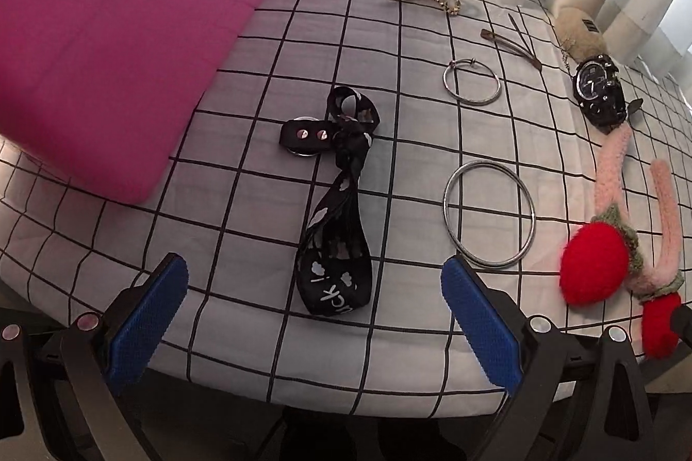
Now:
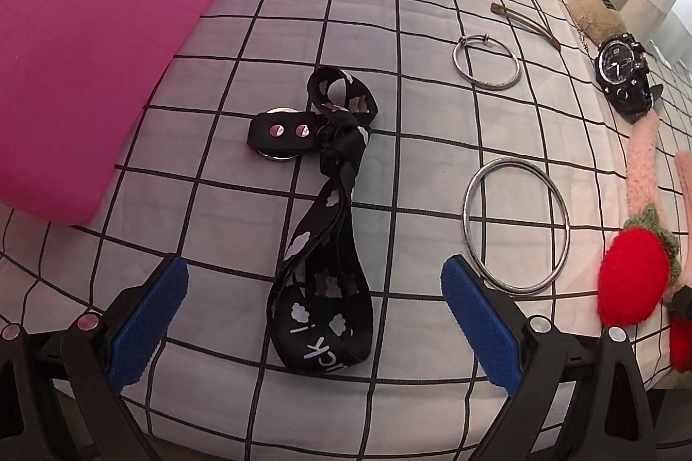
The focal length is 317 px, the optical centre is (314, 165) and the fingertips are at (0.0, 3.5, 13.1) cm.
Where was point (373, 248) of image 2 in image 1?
[373, 224]
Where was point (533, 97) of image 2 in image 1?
[510, 111]
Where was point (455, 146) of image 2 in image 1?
[440, 149]
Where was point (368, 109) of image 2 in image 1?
[372, 119]
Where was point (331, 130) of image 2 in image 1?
[344, 135]
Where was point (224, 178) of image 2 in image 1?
[260, 169]
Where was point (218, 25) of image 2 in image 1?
[252, 45]
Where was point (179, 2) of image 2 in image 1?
[218, 21]
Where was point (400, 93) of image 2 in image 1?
[398, 107]
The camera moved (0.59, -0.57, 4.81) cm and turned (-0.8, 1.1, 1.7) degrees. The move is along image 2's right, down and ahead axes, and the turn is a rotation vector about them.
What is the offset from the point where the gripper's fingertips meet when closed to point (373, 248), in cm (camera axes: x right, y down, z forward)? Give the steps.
Same point in image 1: (373, 224)
Lens distortion: too large to triangulate
Depth ≈ 13.4 cm
Right of the camera = (x - centre x) · depth / focal length = (373 - 314) · 13.4 / 317 = 2.5 cm
Down from the camera = (y - centre y) · depth / focal length = (248 - 165) · 13.4 / 317 = 3.5 cm
From the fingertips = (right, down, depth) - fingertips = (2.5, 3.5, 13.4) - (0.0, 3.5, 13.1) = (2.5, 0.0, 0.3) cm
Between the fingers? maybe
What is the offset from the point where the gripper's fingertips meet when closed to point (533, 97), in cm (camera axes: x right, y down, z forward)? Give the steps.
Same point in image 1: (510, 111)
Lens distortion: too large to triangulate
Depth ≈ 16.7 cm
Right of the camera ≈ 14.3 cm
Down from the camera ≈ -4.4 cm
From the fingertips = (right, down, depth) - fingertips = (14.3, -4.4, 16.7) - (0.0, 3.5, 13.1) = (14.3, -7.9, 3.6) cm
Between the fingers? no
